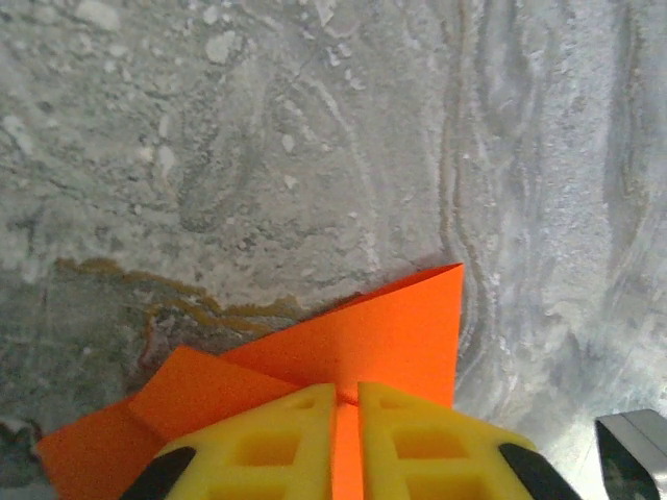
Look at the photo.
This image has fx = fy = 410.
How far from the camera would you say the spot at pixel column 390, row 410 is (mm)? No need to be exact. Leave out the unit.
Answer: 74
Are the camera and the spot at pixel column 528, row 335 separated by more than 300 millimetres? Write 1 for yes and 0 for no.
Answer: 0
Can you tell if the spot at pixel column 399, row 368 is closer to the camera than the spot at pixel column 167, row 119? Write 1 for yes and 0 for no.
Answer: 0
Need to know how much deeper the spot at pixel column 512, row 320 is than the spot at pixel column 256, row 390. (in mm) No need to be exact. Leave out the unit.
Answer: 77
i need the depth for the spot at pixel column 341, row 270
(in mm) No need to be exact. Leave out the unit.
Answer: 89
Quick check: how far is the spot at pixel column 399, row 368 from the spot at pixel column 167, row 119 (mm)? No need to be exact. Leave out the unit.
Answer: 78
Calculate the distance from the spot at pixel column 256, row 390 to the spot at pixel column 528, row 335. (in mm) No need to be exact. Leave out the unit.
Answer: 133
